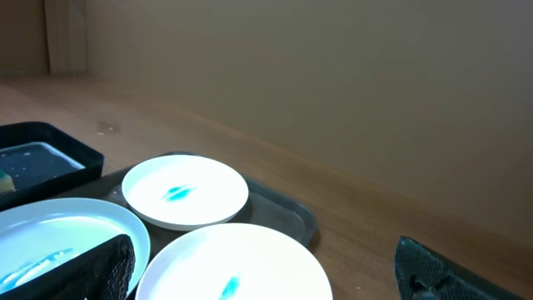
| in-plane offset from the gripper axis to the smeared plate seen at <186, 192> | left: 12 centimeters, down: 17 centimeters |
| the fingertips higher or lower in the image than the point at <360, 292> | higher |
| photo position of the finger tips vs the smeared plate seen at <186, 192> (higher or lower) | lower |
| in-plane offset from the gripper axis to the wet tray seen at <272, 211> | right: 1 centimeter, down: 20 centimeters |
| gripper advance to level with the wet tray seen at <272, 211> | 28 centimeters |
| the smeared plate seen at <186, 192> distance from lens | 43 centimeters |
